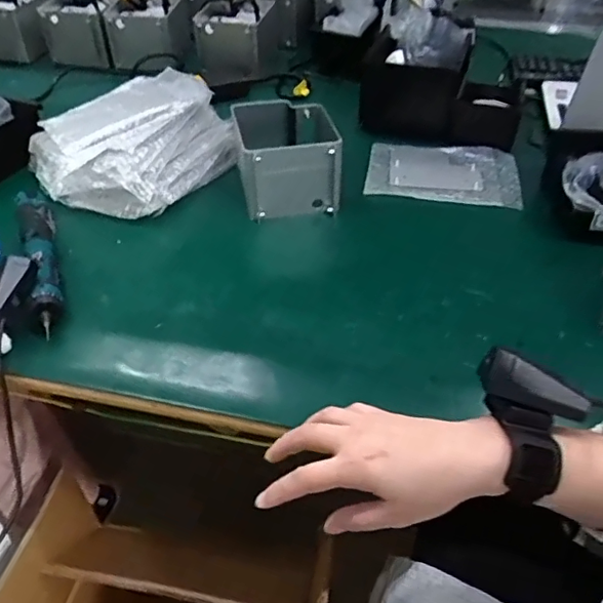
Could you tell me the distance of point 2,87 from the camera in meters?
1.11

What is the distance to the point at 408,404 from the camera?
582mm

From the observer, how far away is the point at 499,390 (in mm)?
385

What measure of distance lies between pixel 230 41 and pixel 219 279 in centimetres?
65.9

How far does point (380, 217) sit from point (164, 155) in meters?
0.31

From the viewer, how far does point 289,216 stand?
2.557 ft

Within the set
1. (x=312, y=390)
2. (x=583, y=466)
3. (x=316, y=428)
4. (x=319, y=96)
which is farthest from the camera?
(x=319, y=96)

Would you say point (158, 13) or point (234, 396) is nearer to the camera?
point (234, 396)

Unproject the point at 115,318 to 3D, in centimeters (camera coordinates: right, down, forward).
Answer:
(-20.8, 1.9, 64.4)

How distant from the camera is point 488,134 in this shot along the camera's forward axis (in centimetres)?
102.1

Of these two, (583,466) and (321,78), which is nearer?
(583,466)

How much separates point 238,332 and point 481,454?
313 mm

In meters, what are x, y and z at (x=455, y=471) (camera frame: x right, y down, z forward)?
(0.101, 0.111, 0.378)

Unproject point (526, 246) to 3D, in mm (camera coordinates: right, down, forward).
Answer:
(287, -70, 733)

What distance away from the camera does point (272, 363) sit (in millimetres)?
606

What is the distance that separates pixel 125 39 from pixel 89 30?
7.7cm

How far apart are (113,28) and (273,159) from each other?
672 millimetres

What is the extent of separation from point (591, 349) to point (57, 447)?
3.198 feet

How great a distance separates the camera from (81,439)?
3.752 feet

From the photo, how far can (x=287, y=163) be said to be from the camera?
72.6cm

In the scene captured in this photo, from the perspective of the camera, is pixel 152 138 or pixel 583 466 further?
pixel 152 138

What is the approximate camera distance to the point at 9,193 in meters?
0.81

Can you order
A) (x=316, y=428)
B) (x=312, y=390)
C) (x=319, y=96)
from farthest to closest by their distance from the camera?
(x=319, y=96) > (x=312, y=390) > (x=316, y=428)
